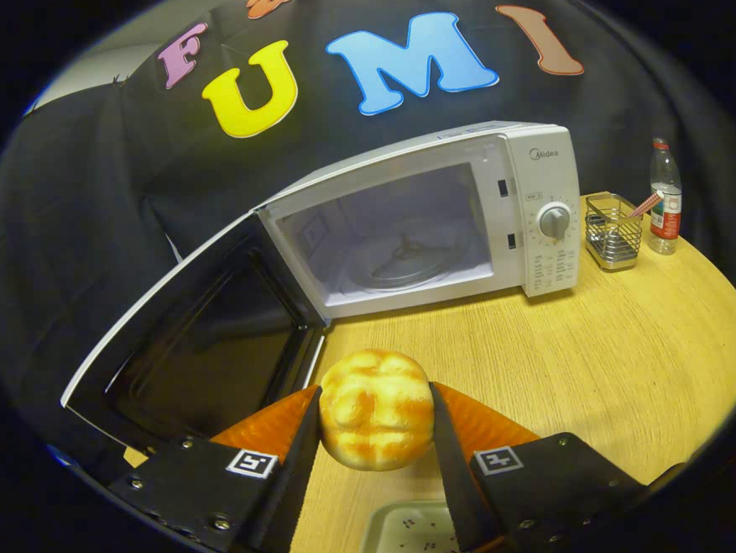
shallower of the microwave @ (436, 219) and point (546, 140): point (546, 140)
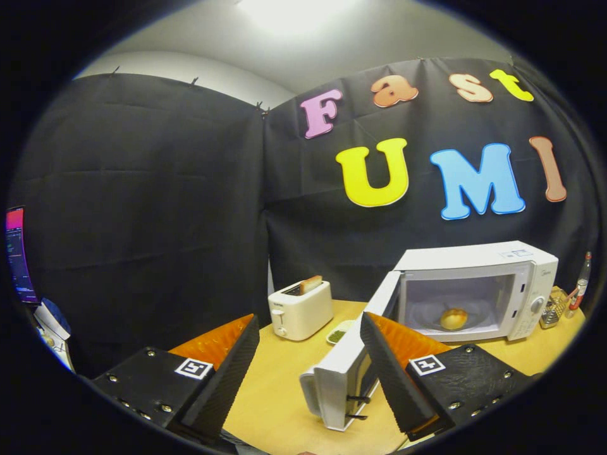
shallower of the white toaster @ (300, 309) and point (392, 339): point (392, 339)
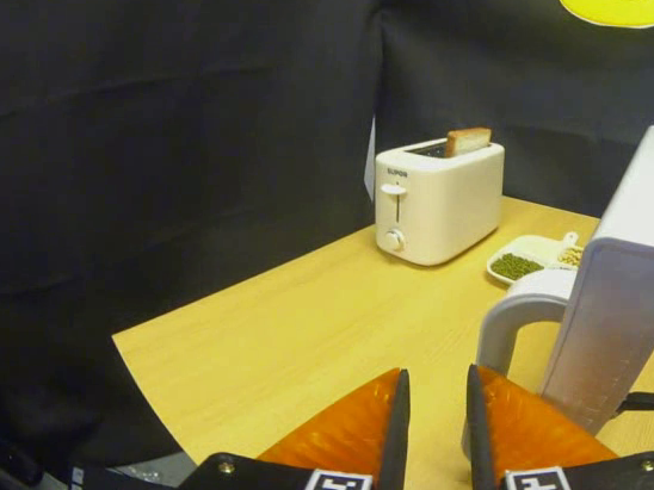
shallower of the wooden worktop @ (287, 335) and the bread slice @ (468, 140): the wooden worktop
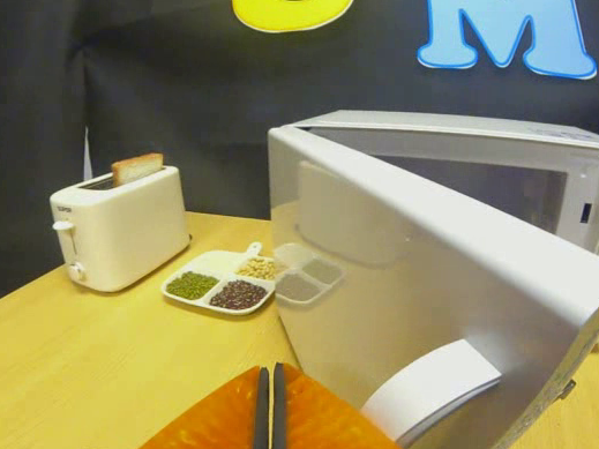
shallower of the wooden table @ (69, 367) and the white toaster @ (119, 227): the wooden table
